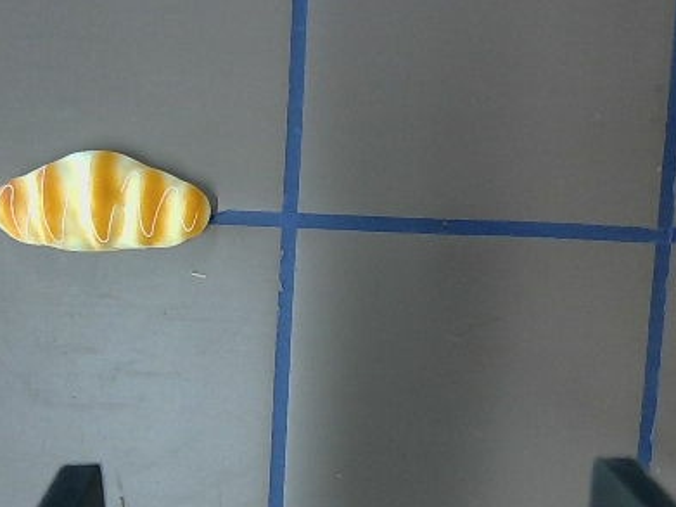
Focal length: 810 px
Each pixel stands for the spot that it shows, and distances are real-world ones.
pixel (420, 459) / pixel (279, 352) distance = 11 centimeters.
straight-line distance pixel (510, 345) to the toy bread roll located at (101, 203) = 26 centimeters.
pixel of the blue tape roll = Can't see any blue tape roll.
